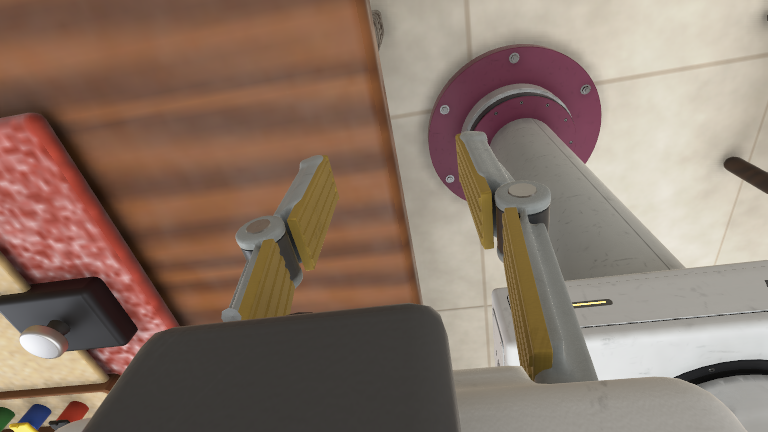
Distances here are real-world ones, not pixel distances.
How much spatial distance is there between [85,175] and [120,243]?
76mm

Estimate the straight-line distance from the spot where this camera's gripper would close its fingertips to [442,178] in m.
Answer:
1.030

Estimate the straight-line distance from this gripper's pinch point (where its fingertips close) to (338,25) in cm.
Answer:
19.6

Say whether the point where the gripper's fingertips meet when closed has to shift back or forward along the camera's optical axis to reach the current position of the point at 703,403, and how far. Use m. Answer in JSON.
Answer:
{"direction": "back", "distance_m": 0.128}

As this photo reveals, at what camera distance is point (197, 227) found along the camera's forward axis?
41.6cm

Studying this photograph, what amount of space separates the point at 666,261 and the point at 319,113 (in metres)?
0.464

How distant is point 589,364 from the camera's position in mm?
77

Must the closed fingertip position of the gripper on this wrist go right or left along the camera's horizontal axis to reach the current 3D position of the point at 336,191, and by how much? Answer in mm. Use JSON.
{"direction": "left", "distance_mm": 28}

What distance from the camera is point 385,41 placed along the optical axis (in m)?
1.028

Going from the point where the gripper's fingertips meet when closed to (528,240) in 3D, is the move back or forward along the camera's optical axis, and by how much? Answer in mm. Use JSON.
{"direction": "back", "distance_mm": 69}

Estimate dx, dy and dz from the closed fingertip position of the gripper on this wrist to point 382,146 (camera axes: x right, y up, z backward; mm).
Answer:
(-6, 51, -188)

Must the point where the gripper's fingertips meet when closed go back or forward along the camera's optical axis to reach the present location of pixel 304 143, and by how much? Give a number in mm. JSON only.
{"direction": "forward", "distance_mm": 188}

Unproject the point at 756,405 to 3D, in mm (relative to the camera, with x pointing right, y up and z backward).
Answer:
(306, -156, -317)

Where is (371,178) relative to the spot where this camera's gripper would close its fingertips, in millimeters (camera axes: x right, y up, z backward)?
(-17, 22, -204)

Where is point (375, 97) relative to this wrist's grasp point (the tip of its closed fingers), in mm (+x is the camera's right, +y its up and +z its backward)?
(-12, 90, -166)

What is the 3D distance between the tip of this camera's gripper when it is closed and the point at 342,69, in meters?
0.191

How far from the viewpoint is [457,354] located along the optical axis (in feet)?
5.481

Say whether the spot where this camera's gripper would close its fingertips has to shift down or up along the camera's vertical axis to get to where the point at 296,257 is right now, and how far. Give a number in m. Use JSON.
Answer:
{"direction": "down", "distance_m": 0.030}

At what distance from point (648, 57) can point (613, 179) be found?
1.177ft

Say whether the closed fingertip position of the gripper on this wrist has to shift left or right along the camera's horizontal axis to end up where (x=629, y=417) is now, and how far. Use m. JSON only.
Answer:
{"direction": "right", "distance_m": 0.024}
